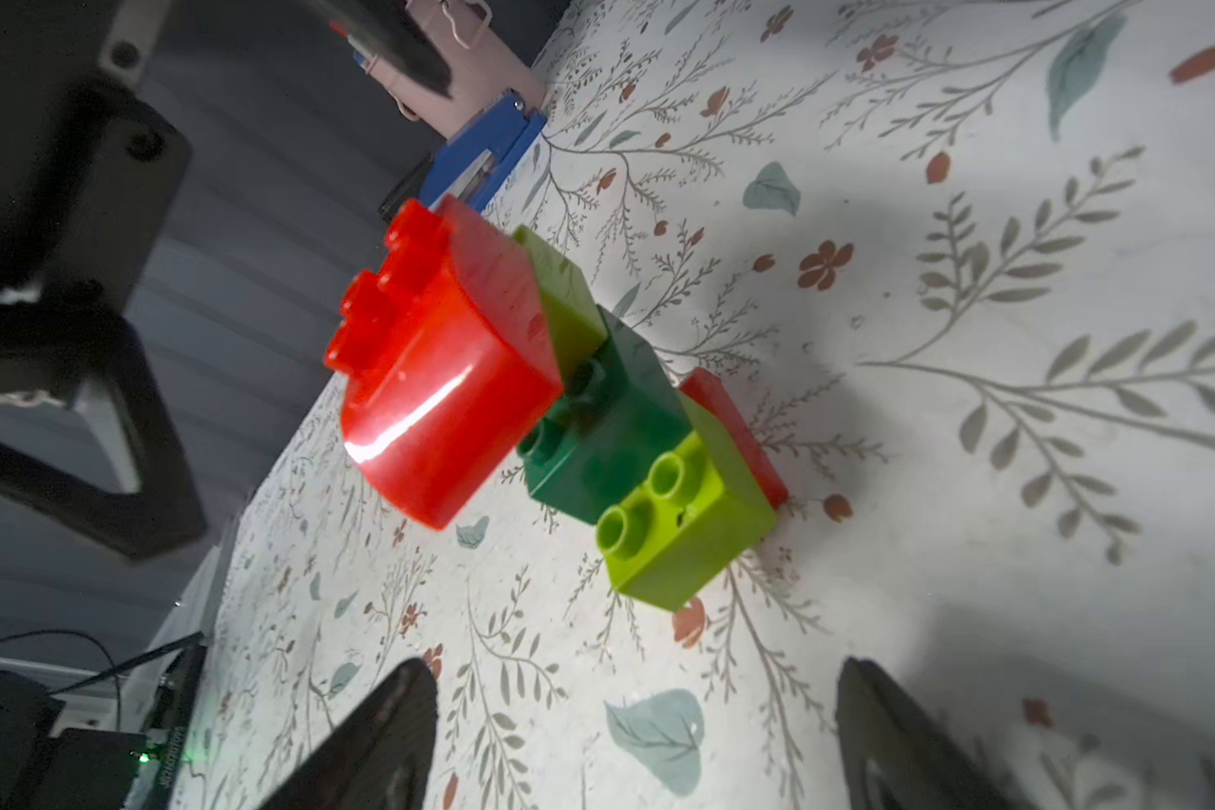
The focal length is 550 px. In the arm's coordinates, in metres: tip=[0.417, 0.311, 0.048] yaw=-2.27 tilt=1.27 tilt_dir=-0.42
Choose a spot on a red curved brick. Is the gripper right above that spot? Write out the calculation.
Red curved brick: pixel (434, 372)
Spot straight below the gripper: (758, 725)
Offset right in the image: about 0.007 m (as if seen from straight overhead; perspective puts the point's pixel left of the landing spot)
Offset up in the image: about 0.028 m
Image right, in the arm's axes = (cos(yaw), sin(yaw)) = (cos(-2.27), sin(-2.27)) = (-0.644, -0.765)
Image up, in the arm's axes = (-sin(yaw), cos(yaw)) = (0.765, -0.644)
Move = offset right * image right + offset up * image up = 0.007 * (-0.644, -0.765) + 0.028 * (0.765, -0.644) = (0.017, -0.023) m
New position = tip + move = (0.417, 0.311) + (0.017, -0.023) = (0.434, 0.288) m
Distance to move = sqrt(0.017^2 + (-0.023)^2) = 0.029 m
Lined up (within 0.02 m)? 0.029 >= 0.02, so no
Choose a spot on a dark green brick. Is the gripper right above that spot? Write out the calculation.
Dark green brick: pixel (603, 441)
Spot straight below the gripper: (758, 725)
Offset right in the image: about 0.001 m
Offset up in the image: about 0.040 m
Image right, in the arm's axes = (cos(yaw), sin(yaw)) = (cos(-2.27), sin(-2.27)) = (-0.644, -0.765)
Image up, in the arm's axes = (-sin(yaw), cos(yaw)) = (0.765, -0.644)
Move = offset right * image right + offset up * image up = 0.001 * (-0.644, -0.765) + 0.040 * (0.765, -0.644) = (0.030, -0.027) m
New position = tip + move = (0.417, 0.311) + (0.030, -0.027) = (0.447, 0.284) m
Distance to move = sqrt(0.030^2 + (-0.027)^2) = 0.040 m
Lined up (within 0.02 m)? 0.040 >= 0.02, so no
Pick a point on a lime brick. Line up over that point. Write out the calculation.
Lime brick: pixel (688, 524)
Spot straight below the gripper: (758, 725)
Offset right in the image: about 0.012 m (as if seen from straight overhead; perspective puts the point's pixel left of the landing spot)
Offset up in the image: about 0.025 m
Image right, in the arm's axes = (cos(yaw), sin(yaw)) = (cos(-2.27), sin(-2.27)) = (-0.644, -0.765)
Image up, in the arm's axes = (-sin(yaw), cos(yaw)) = (0.765, -0.644)
Move = offset right * image right + offset up * image up = 0.012 * (-0.644, -0.765) + 0.025 * (0.765, -0.644) = (0.011, -0.025) m
New position = tip + move = (0.417, 0.311) + (0.011, -0.025) = (0.428, 0.286) m
Distance to move = sqrt(0.011^2 + (-0.025)^2) = 0.027 m
Lined up before the move (within 0.02 m)? 0.027 >= 0.02, so no
